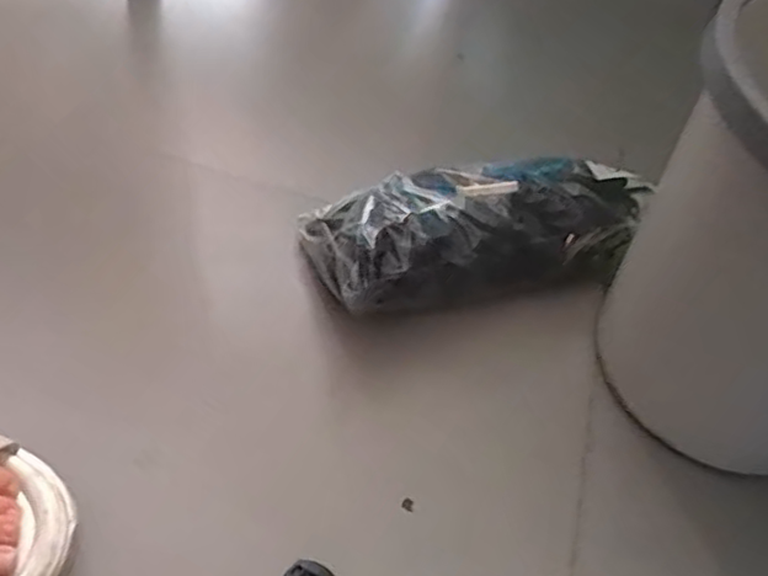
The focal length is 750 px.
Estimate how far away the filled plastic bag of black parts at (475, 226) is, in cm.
51.9
